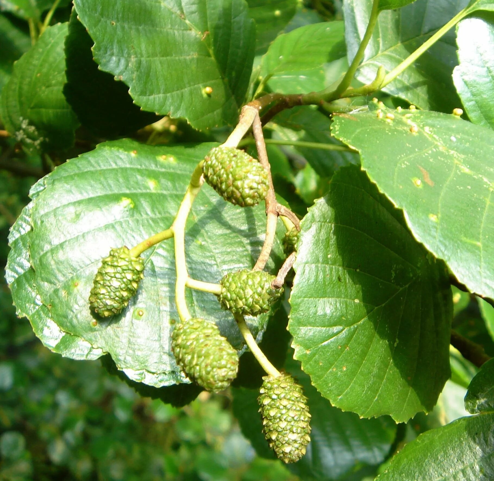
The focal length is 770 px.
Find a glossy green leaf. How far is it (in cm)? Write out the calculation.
Position in the image: (130, 217)
Endpoints: (56, 170), (240, 347)
Size in the image = √((240 - 56)² + (347 - 170)²) = 255 px
Real size ≈ 5.7 cm
Distance = focal length · real size / size in the image = 770 · 5.7 / 255 = 17.2 cm
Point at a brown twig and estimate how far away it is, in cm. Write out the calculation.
Position in the image: (269, 197)
Endpoints: (255, 100), (265, 265)
Size in the image = √((265 - 255)² + (265 - 100)²) = 165 px
Real size ≈ 3.4 cm
Distance = focal length · real size / size in the image = 770 · 3.4 / 165 = 15.9 cm
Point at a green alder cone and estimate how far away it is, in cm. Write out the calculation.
Position in the image: (285, 416)
Endpoints: (277, 376), (293, 461)
Size in the image = √((293 - 277)² + (461 - 376)²) = 86 px
Real size ≈ 1.7 cm
Distance = focal length · real size / size in the image = 770 · 1.7 / 86 = 15.2 cm
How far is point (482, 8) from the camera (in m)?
0.18
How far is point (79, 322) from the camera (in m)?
0.16
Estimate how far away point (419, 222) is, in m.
0.15
